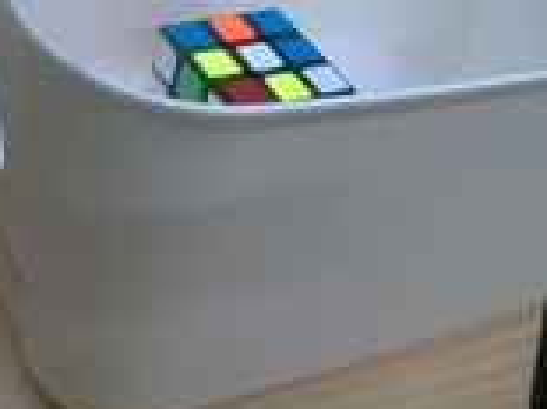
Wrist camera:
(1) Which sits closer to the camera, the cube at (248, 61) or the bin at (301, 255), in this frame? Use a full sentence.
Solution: Between the cube at (248, 61) and the bin at (301, 255), the one closer to the camera is the bin.
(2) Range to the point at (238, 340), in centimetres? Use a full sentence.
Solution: Relative to the camera, the point at (238, 340) sits at a depth of 21.6 cm.
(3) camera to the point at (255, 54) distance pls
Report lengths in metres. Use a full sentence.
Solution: The point at (255, 54) lies at roughly 0.293 m from the camera.
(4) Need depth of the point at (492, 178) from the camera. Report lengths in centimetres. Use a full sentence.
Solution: The point at (492, 178) lies at roughly 19.9 cm from the camera.
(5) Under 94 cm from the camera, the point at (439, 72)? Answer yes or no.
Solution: Yes
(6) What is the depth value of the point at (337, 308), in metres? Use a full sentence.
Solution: From the lens, the point at (337, 308) is about 0.226 m away.
